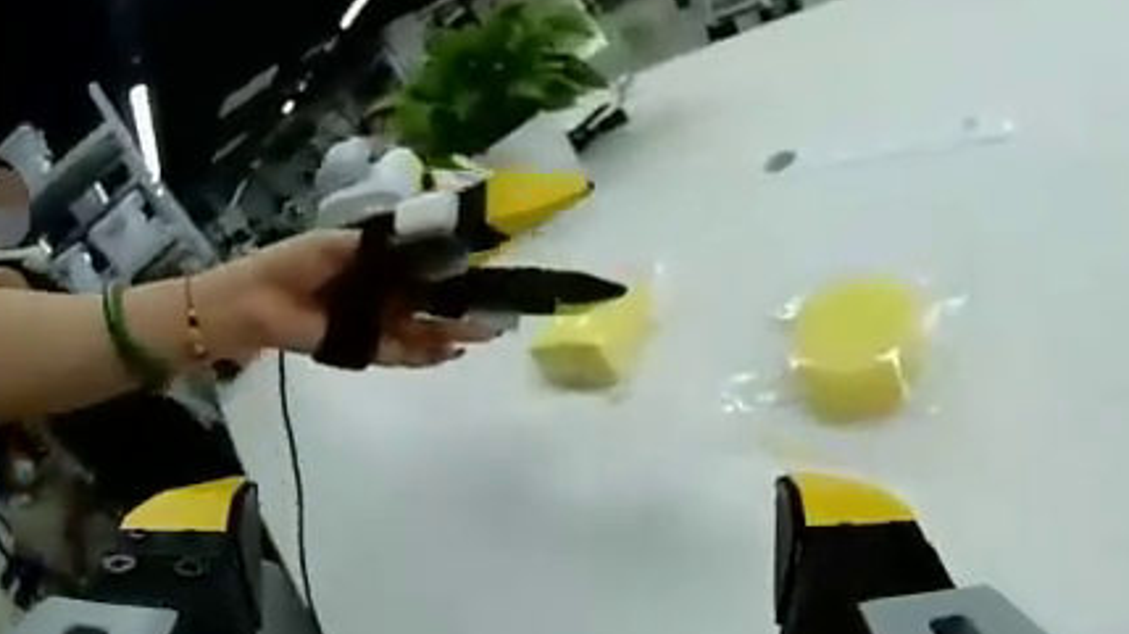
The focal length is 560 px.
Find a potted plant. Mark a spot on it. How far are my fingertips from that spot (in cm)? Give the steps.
Where the fingertips would meet: pixel (561, 470), depth ≈ 12.8 cm
Potted plant: pixel (485, 96), depth ≈ 78.5 cm
Forward = object depth - fingertip depth = 78.5 - 12.8 = 65.7 cm
Right of the fingertips ≈ -5.4 cm
Down from the fingertips ≈ -26.8 cm
Total distance = sqrt(forward^2 + right^2 + down^2) = sqrt(65.7^2 + (-5.4)^2 + (-26.8)^2) = 71.2 cm
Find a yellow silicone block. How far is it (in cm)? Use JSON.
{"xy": [859, 332], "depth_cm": 25.2}
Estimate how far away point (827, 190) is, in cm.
43.6
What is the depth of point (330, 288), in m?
0.31
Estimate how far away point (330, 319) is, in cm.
31.3
